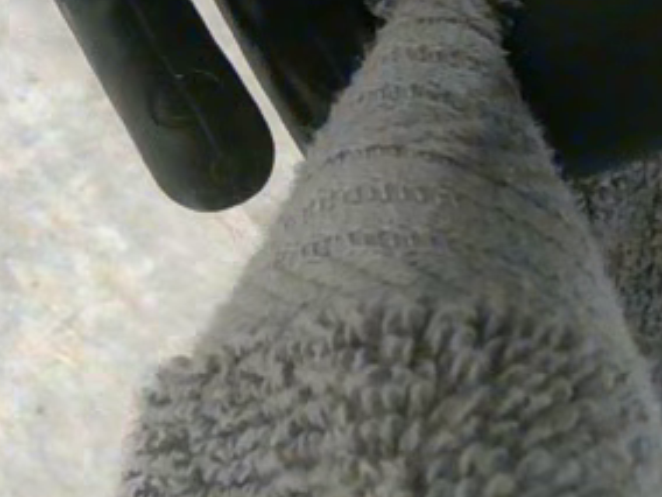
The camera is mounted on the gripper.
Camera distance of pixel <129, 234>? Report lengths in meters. 0.753 m
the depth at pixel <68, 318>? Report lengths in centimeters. 74.2 cm
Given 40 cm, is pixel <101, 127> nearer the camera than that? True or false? false
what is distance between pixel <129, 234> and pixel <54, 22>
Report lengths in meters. 0.172 m
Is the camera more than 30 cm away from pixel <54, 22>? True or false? true
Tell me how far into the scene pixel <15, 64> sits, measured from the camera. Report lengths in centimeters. 71.2 cm
